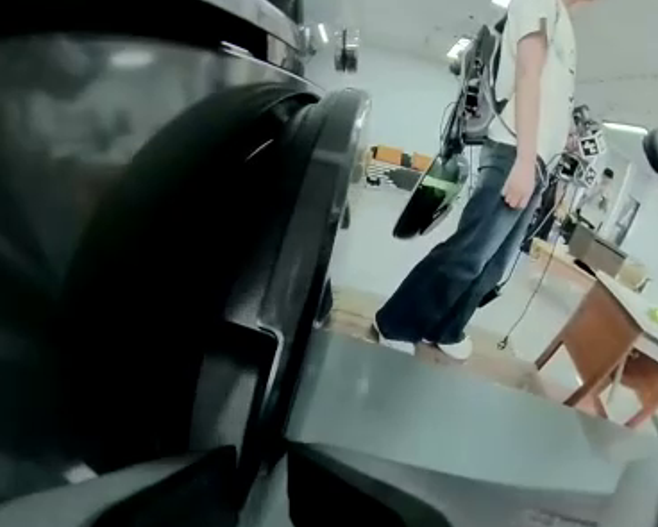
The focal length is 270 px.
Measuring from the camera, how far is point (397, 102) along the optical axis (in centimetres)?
506.8

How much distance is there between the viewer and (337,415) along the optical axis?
2.349ft

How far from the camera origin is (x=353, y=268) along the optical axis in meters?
2.182

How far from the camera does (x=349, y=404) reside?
0.760m

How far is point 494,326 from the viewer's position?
71.02 inches

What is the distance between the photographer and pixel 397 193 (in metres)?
4.863

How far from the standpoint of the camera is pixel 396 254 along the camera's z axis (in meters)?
2.614
